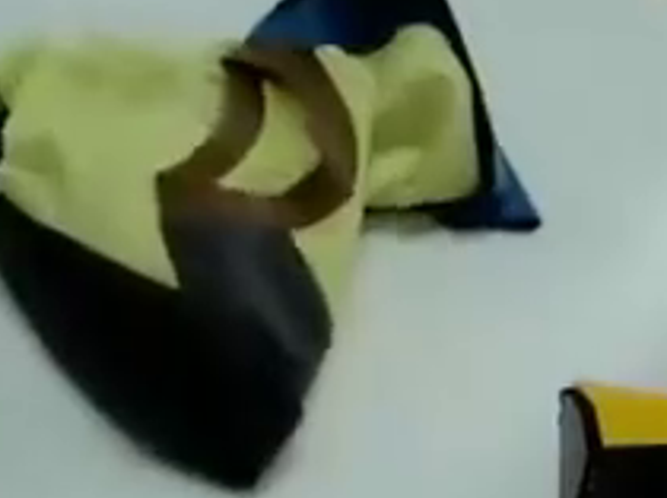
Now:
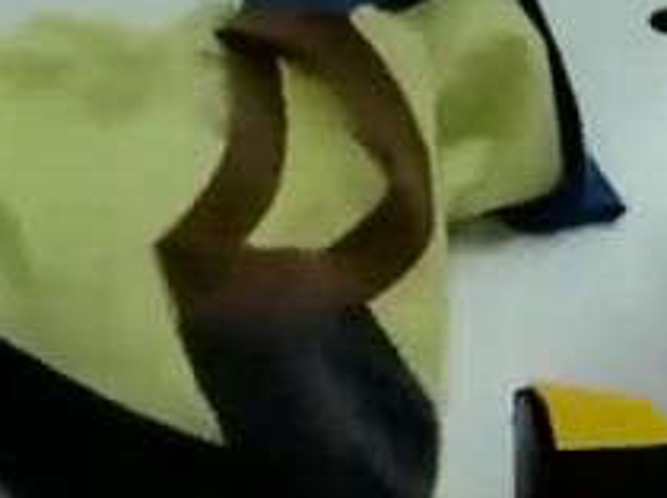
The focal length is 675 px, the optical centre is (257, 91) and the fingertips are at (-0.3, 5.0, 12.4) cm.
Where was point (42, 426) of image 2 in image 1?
[63, 281]
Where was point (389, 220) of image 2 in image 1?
[317, 185]
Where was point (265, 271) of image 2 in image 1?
[224, 200]
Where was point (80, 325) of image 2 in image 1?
[99, 216]
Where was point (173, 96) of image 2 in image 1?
[180, 98]
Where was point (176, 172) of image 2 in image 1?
[174, 141]
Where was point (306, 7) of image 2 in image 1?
[288, 44]
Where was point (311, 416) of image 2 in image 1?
[237, 281]
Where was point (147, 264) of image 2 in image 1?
[147, 185]
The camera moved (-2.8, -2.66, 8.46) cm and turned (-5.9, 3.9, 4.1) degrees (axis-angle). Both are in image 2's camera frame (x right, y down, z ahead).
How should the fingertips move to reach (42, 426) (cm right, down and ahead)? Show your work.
Match in image 1: (63, 281)
Lens distortion: too large to triangulate
Depth ≈ 13.1 cm
Right of the camera ≈ -4.8 cm
Down from the camera ≈ 7.4 cm
From the fingertips = (right, down, depth) - fingertips = (-4.8, 7.4, 13.1) - (-0.3, 5.0, 12.4) = (-4.5, 2.4, 0.7) cm
Between the fingers? no
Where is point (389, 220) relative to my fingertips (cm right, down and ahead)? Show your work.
Match in image 1: (317, 185)
Lens distortion: small
Without the rotation = (317, 185) rotated by (5.9, -3.9, -4.1) degrees = (275, 112)
Disparity in x = 275 - 389 = -114 px
Pixels from centre = 275 - 257 = 18 px
Depth = (focal length · move right - pixels from centre · move ahead) / disparity = (675 · (-2.8) - 18 · 8.46) / (-114) = (-1890 - 152.28) / (-114) = -2042.28 / (-114) = 17.9 cm
Right of the camera = (x - centre x) · depth / focal length = (389 - 257) · 17.9 / 675 = 3.5 cm
Down from the camera = (y - centre y) · depth / focal length = (220 - 91) · 17.9 / 675 = 3.4 cm
From the fingertips = (right, down, depth) - fingertips = (3.5, 3.4, 17.9) - (-0.3, 5.0, 12.4) = (3.8, -1.6, 5.5) cm
Between the fingers? no
